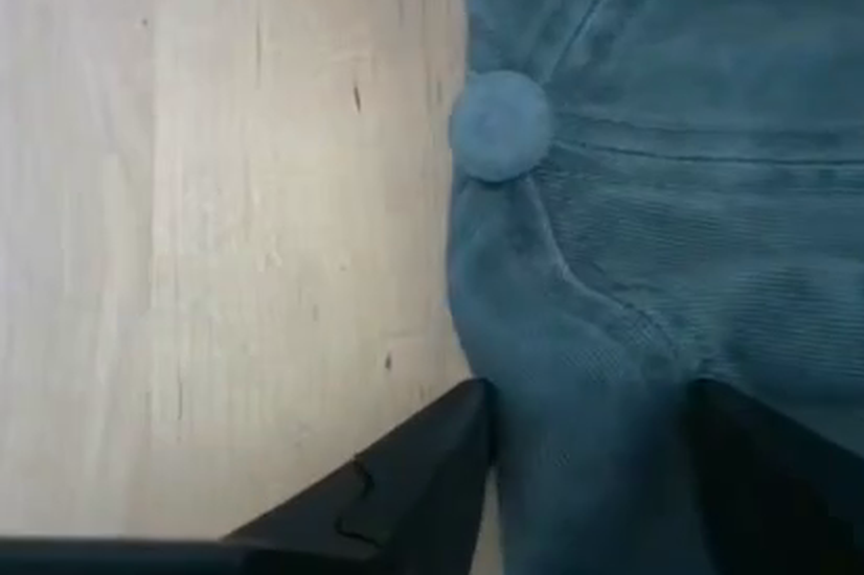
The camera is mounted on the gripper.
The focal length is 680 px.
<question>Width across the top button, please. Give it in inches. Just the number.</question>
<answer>0.6</answer>
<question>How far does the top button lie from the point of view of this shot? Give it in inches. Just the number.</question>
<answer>4.3</answer>
